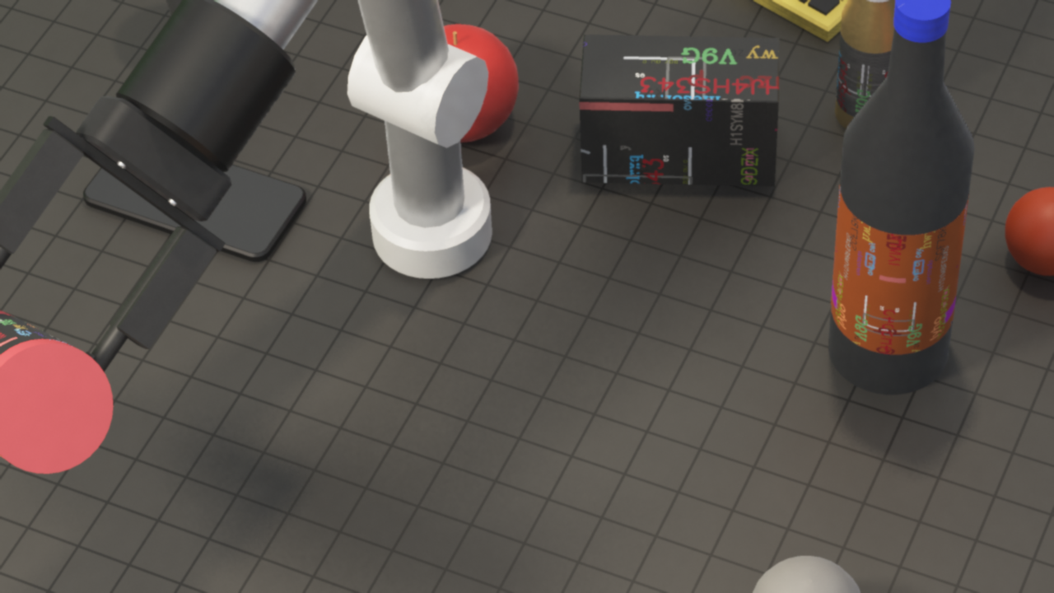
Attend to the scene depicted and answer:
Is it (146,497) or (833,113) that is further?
(833,113)

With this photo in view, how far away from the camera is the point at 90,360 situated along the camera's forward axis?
1.344m

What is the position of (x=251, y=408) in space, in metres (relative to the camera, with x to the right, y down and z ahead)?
(-0.173, 0.070, 1.728)

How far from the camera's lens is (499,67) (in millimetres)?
1827

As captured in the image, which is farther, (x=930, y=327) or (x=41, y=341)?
(x=930, y=327)

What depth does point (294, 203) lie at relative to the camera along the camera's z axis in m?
1.829

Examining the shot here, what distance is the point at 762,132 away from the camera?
1.794m

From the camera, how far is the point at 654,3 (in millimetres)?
1951

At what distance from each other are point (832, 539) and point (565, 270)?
26.9 cm

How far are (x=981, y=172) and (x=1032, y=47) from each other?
0.126m

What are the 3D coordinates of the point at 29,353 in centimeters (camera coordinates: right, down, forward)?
(-24.1, 2.8, 133.1)

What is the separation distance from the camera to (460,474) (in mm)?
1688

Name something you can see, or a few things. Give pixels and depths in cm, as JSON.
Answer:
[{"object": "bottle", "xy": [902, 216], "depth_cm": 159.0}]

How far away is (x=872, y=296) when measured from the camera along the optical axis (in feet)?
5.414

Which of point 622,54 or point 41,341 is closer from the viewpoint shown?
point 41,341

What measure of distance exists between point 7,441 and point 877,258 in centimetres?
55.1

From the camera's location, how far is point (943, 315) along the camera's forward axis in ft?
5.493

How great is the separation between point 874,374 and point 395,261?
0.320 m
